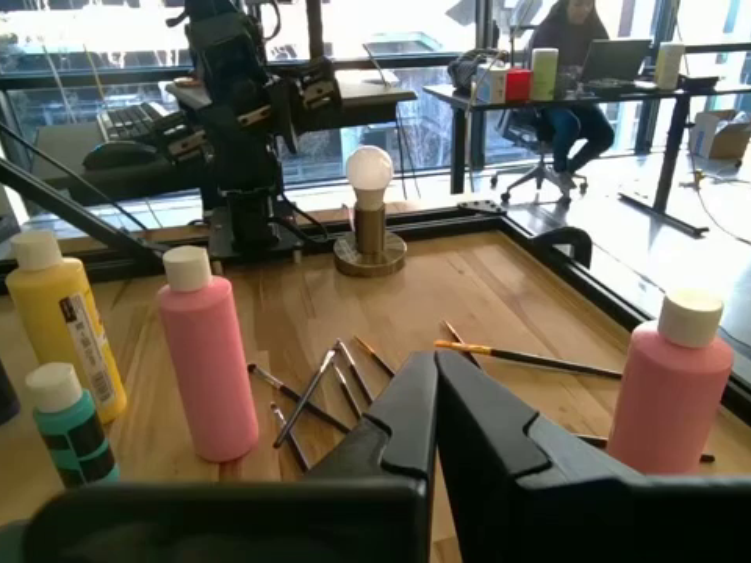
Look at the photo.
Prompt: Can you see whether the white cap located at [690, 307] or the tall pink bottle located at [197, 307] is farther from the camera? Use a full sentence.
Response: Depth comparison of the white cap located at [690, 307] and the tall pink bottle located at [197, 307]: the farther is the tall pink bottle.

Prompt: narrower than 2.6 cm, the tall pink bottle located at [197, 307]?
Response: nope

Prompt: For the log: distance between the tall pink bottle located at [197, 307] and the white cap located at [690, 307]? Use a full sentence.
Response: Going straight from the tall pink bottle located at [197, 307] to the white cap located at [690, 307] covers 11.0 in.

